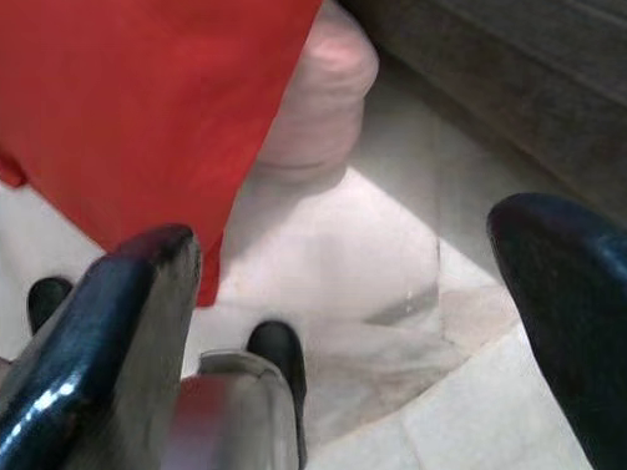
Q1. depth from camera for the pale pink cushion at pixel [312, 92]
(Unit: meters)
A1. The camera is 0.356 meters from the pale pink cushion at pixel [312, 92].

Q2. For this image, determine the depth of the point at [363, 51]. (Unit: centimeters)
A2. Roughly 36.3 centimeters.

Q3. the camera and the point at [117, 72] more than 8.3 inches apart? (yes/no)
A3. Yes.

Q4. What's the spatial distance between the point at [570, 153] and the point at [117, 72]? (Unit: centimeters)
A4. ~29.6 centimeters

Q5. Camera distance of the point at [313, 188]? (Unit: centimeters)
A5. About 64.2 centimeters.

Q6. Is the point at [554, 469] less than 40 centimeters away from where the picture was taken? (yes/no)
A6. No.

